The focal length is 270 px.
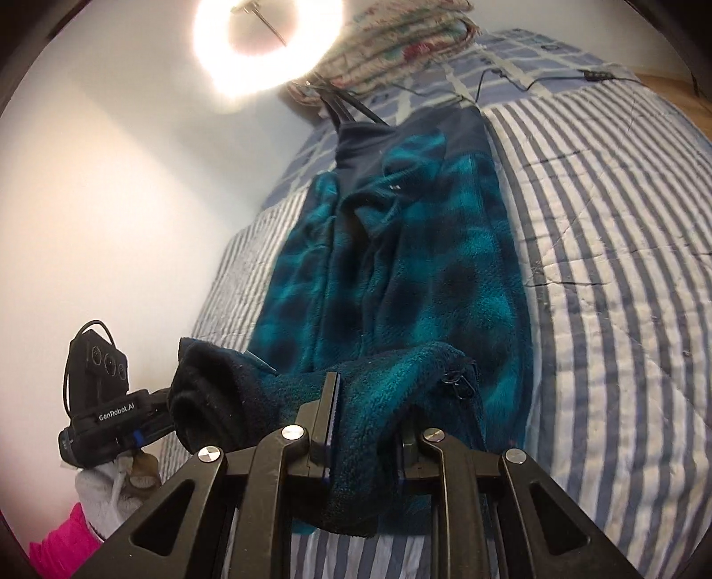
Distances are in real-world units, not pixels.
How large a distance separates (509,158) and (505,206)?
0.270ft

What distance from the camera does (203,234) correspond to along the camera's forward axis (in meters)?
0.574

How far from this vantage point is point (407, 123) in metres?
0.362

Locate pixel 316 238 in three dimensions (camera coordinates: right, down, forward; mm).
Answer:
(-46, -84, 313)

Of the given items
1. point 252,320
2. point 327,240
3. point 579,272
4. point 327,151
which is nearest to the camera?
point 579,272

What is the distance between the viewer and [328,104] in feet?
1.270

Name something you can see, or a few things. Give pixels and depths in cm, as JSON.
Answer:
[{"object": "lamp stand", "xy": [368, 113], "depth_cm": 41.7}]

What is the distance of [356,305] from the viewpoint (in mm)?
225

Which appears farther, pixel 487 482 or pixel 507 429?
pixel 507 429

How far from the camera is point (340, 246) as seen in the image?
246mm

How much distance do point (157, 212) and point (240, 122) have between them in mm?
423

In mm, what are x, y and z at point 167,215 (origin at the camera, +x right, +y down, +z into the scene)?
(-438, -218, 495)

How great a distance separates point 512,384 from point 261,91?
43.74 inches

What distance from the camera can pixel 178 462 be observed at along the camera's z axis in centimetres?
35.2

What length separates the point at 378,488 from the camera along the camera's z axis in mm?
80

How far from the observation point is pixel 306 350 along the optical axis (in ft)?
0.767

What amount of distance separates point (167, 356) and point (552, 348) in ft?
2.082

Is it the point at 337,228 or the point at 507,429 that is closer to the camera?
the point at 507,429
